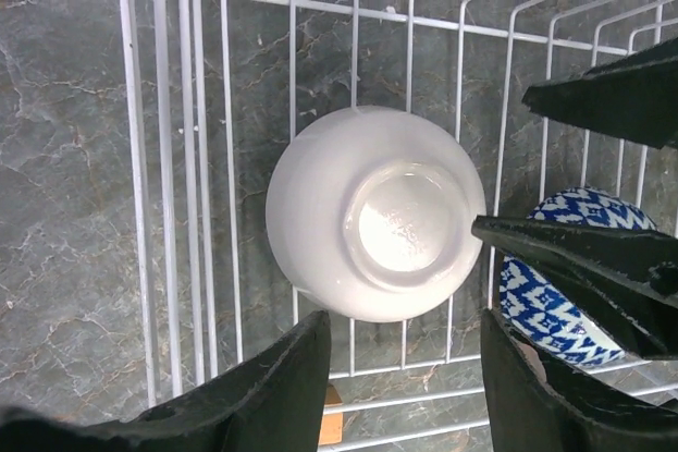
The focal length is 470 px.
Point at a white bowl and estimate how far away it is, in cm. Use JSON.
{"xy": [374, 202], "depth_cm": 19.3}
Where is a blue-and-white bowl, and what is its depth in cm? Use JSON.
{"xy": [539, 309], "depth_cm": 26.6}
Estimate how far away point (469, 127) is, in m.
0.29
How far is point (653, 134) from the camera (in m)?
0.17
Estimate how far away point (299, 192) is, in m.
0.20
